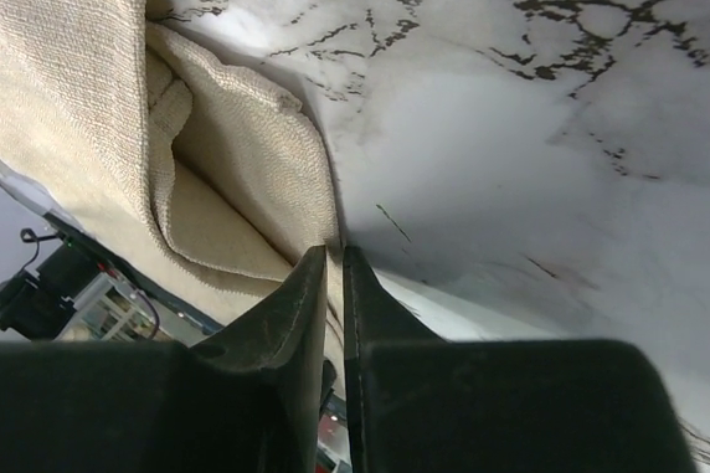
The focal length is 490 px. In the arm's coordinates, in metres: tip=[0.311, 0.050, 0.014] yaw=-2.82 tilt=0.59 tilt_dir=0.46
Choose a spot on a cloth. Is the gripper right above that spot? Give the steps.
Cloth: pixel (185, 160)
Where the gripper would land: (339, 254)
Offset right in the picture: about -0.066 m
Offset up in the picture: about 0.002 m
Picture right, in the arm's axes = (cos(yaw), sin(yaw)) = (cos(-2.82), sin(-2.82)) = (-0.949, -0.316)
Picture up, in the arm's axes = (-sin(yaw), cos(yaw)) = (0.316, -0.949)
Move = offset right * picture right + offset up * picture up = -0.066 * (-0.949, -0.316) + 0.002 * (0.316, -0.949) = (0.063, 0.019) m
New position = tip + move = (0.311, 0.050) + (0.063, 0.019) = (0.374, 0.069) m
Distance to move = sqrt(0.063^2 + 0.019^2) = 0.066 m
Lined up (within 0.02 m)? 0.066 >= 0.02, so no
